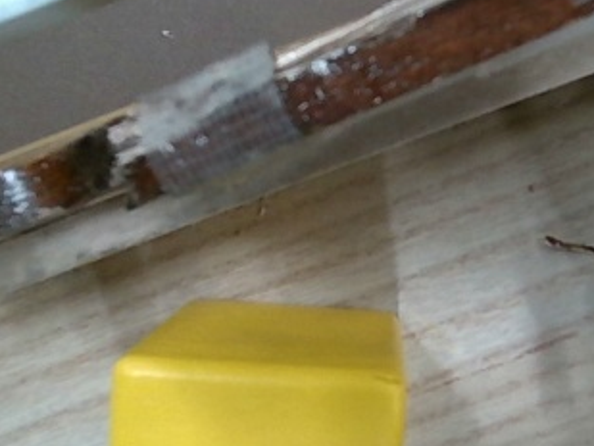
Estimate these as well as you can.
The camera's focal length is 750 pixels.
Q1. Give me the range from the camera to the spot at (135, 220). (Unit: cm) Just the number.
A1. 13.5

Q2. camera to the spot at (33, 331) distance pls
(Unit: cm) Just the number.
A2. 18.2

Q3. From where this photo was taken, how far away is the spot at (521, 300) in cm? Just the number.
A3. 16.9

